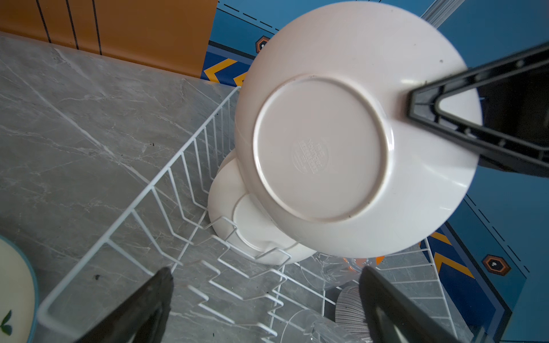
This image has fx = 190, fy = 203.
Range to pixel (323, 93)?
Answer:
Looks like 0.13 metres.
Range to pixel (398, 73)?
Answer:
Looks like 0.11 metres.
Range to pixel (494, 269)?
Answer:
Looks like 0.49 metres.
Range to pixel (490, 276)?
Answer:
Looks like 0.49 metres.
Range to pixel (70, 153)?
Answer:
Looks like 0.27 metres.
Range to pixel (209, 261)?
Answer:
Looks like 0.28 metres.
